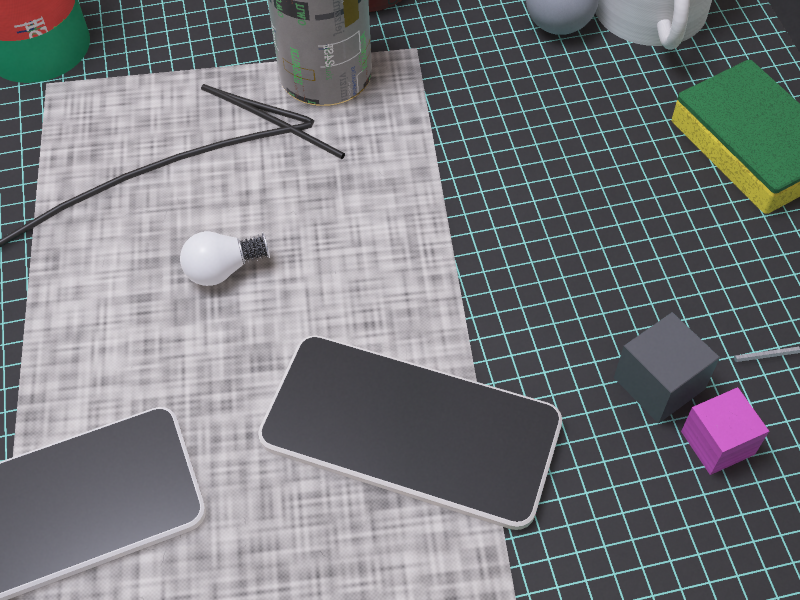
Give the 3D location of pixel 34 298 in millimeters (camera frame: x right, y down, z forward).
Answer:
(-226, -1, 660)

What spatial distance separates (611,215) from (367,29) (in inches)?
8.04

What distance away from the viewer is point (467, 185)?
70.6 cm

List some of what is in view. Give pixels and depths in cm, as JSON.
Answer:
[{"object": "sponge", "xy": [746, 132], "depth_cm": 69.1}, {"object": "cube", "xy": [724, 430], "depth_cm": 57.2}]

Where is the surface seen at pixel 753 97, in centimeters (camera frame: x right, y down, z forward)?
(23.5, -13.5, 70.8)

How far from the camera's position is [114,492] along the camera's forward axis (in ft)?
1.90

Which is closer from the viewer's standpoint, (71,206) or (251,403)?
(251,403)

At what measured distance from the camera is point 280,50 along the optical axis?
0.71 metres

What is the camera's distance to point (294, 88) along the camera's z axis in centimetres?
73.5

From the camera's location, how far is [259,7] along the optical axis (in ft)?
2.64

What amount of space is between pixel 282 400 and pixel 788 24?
4.012 feet

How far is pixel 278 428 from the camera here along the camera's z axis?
1.965ft

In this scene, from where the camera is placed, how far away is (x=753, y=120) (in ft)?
2.29

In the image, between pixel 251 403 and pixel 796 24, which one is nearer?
pixel 251 403

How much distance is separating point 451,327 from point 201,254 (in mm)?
156

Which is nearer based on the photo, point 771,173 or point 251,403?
point 251,403

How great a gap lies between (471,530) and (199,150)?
1.048 feet

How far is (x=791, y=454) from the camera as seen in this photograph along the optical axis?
596 millimetres
